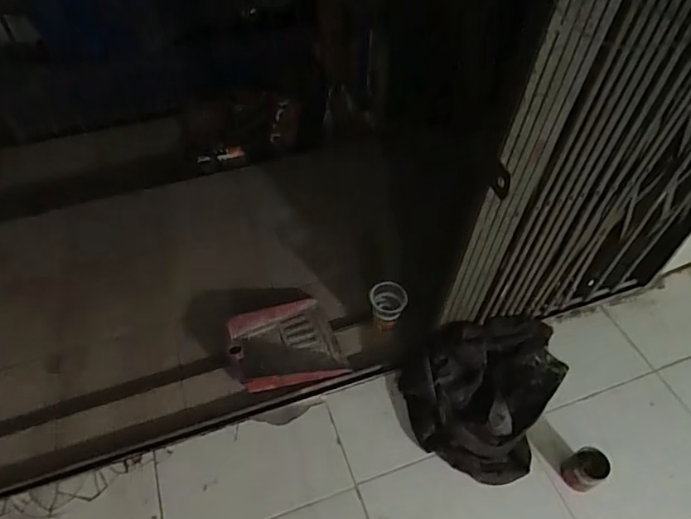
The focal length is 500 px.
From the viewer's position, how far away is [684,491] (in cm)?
116.0

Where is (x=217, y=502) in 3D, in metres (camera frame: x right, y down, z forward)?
(-0.276, 0.520, 1.091)

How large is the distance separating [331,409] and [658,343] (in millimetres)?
900

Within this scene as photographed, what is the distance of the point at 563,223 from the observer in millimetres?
1098

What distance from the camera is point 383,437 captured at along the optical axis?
1.191 m

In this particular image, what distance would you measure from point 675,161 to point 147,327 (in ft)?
4.505

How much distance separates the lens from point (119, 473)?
3.690ft

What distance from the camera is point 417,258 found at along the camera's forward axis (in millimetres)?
2177

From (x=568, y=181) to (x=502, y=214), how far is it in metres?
0.144

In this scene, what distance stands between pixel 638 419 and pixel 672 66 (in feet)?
2.755

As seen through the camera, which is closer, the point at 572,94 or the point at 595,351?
the point at 572,94

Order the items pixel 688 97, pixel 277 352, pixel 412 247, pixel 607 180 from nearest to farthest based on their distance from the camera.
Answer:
pixel 688 97, pixel 607 180, pixel 277 352, pixel 412 247

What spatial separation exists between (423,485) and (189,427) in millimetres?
553

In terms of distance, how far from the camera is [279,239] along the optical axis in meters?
2.096

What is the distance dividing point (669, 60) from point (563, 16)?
26.8cm

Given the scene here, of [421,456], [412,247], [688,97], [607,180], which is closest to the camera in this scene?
[688,97]

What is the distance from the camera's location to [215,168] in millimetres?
2133

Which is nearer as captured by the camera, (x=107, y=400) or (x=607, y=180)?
(x=607, y=180)

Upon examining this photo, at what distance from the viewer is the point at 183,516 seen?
42.04 inches

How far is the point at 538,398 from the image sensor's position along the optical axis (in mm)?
1250

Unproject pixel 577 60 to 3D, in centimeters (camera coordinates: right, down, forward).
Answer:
(33.1, -28.5, 73.0)

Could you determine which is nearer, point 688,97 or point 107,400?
point 688,97

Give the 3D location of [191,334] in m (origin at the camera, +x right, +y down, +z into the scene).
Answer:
(-0.432, 0.210, 1.408)
